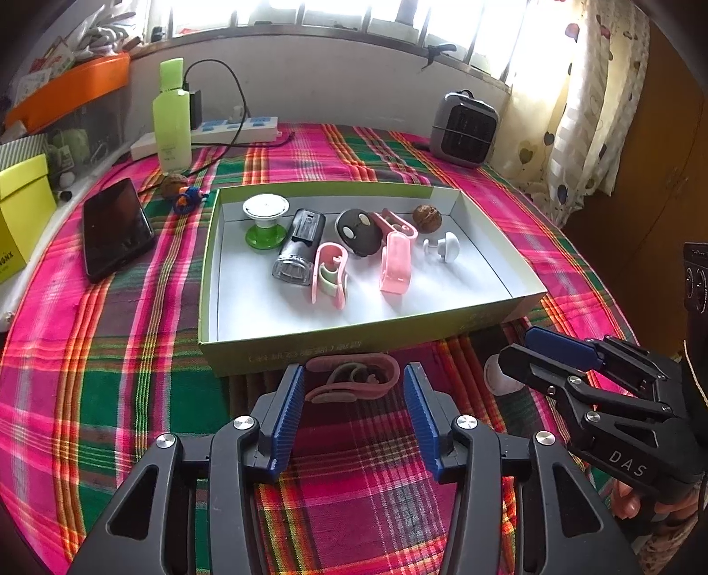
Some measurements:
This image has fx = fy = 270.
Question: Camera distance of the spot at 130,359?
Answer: approx. 12.5 cm

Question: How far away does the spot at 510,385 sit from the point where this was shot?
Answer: approx. 14.3 cm

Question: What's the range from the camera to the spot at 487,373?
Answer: approx. 15.8 cm

